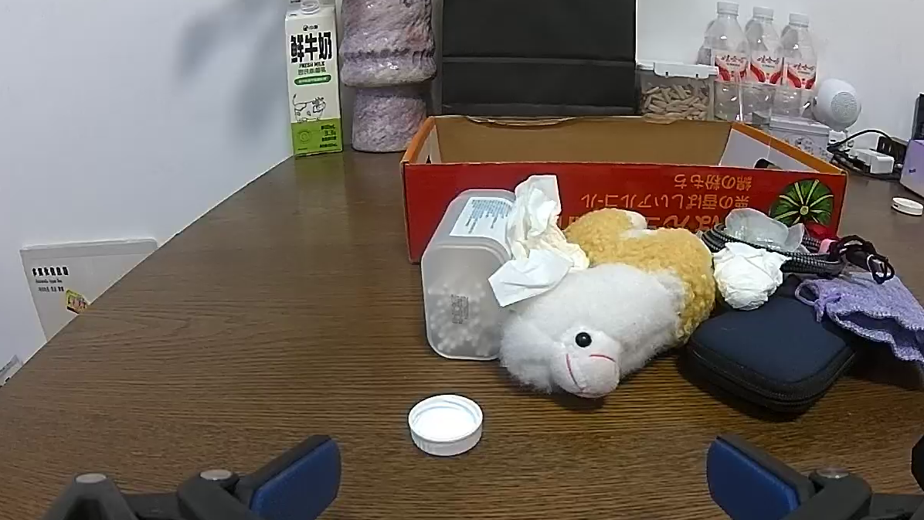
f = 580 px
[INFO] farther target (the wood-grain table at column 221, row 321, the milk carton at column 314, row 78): the milk carton
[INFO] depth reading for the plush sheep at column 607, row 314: 24.9 cm
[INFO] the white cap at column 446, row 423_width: 3.0 cm
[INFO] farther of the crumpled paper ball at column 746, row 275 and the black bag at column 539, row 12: the black bag
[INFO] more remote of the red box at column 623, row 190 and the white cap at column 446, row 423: the red box
